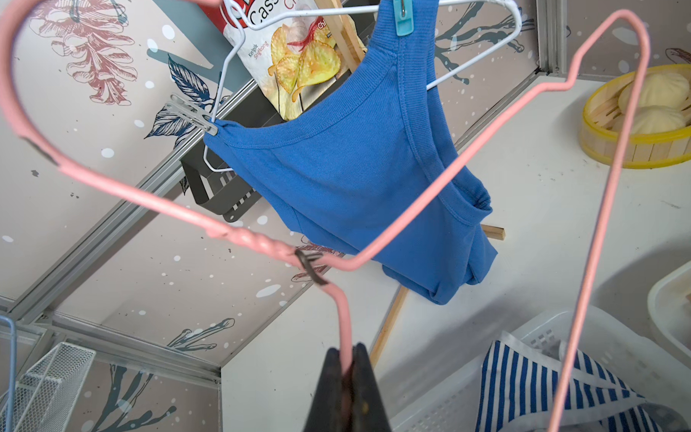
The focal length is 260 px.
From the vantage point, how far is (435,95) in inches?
8.96

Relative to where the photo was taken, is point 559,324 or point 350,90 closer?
point 350,90

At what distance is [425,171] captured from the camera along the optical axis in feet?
0.913

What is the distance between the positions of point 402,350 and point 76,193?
61.9 centimetres

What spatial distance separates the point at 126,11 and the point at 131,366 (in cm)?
65.2

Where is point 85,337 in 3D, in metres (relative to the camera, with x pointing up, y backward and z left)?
(-0.227, -0.503, 0.518)

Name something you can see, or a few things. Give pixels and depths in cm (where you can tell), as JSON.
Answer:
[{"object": "grey clothespin", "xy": [190, 115]}, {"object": "light blue clothespin", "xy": [403, 12], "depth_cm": 18.4}, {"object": "pink wire hanger", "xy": [427, 198]}]

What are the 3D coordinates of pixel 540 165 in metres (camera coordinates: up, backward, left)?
(0.097, -0.533, -0.398)

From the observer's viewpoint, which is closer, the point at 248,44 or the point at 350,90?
the point at 350,90

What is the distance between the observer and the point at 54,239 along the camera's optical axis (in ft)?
1.429

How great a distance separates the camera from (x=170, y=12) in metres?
0.378

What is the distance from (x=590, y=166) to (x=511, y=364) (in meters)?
0.400

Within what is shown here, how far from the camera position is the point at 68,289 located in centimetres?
48.0

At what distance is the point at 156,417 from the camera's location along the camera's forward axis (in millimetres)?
549

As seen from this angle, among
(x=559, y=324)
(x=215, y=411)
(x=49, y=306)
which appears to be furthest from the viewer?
(x=215, y=411)

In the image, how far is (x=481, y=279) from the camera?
426 mm

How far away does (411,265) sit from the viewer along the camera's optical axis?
42.3 cm

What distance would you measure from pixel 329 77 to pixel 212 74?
0.230 metres
